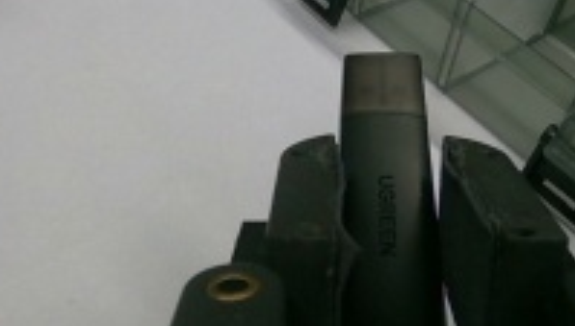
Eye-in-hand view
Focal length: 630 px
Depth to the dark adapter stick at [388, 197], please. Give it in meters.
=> around 0.091 m
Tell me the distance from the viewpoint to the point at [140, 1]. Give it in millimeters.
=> around 251 mm
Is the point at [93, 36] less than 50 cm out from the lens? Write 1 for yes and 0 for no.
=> 1
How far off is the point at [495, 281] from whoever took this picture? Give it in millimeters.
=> around 70 mm
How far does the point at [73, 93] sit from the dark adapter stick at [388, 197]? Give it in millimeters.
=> around 156 mm
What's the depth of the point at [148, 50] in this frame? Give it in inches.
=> around 9.2 in
